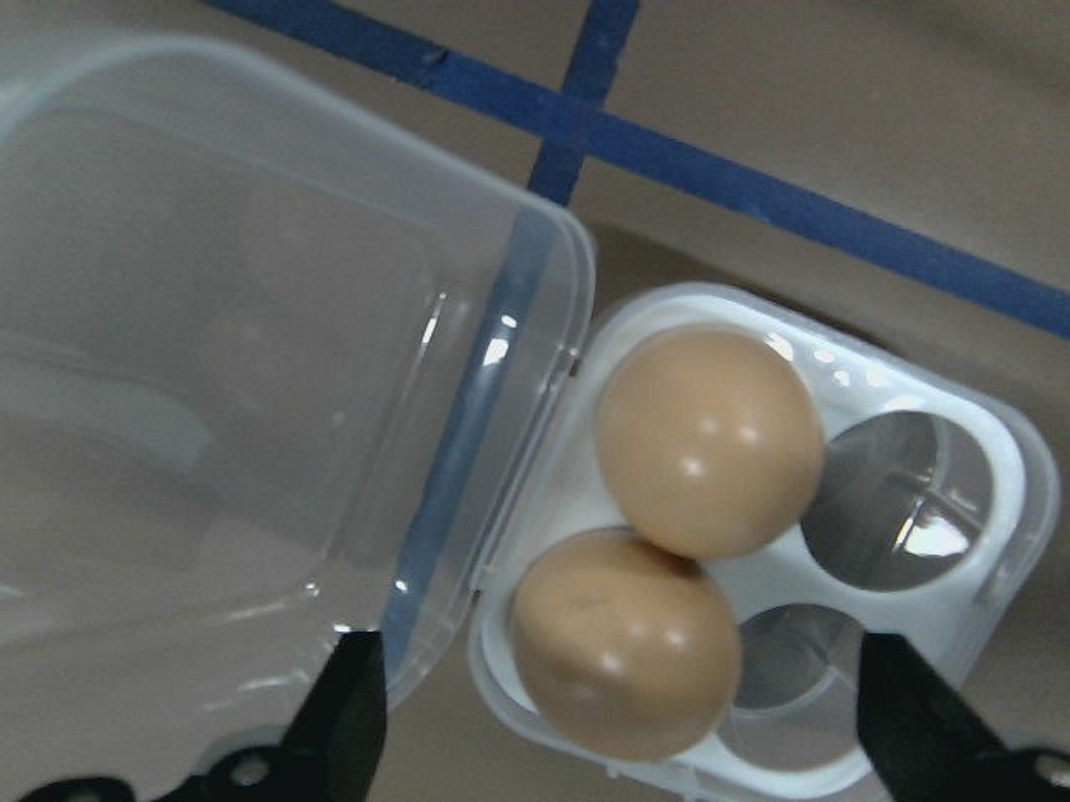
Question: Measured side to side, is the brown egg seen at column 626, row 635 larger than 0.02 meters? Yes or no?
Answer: yes

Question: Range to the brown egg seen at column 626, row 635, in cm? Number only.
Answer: 13.6

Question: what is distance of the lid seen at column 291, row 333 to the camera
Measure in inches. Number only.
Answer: 7.0

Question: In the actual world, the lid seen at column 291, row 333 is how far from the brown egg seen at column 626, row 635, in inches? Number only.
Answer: 4.0

